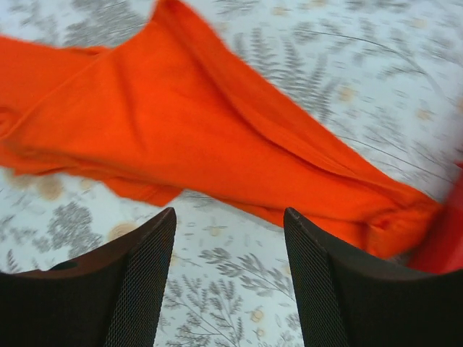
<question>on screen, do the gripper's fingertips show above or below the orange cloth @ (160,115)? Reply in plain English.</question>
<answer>In the image, the gripper's fingertips are below the orange cloth @ (160,115).</answer>
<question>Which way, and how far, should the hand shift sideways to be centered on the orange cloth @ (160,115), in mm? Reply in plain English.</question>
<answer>The sideways correction needed to align the end effector with the orange cloth is 66 mm to the left.</answer>
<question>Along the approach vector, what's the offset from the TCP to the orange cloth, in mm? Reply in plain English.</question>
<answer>Ignoring sideways offset, the orange cloth is ahead of the fingertips along the gripper's axis by 134 mm.</answer>
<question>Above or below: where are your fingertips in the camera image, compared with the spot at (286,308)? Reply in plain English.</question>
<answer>In the camera image, the fingertips are above the spot at (286,308).</answer>
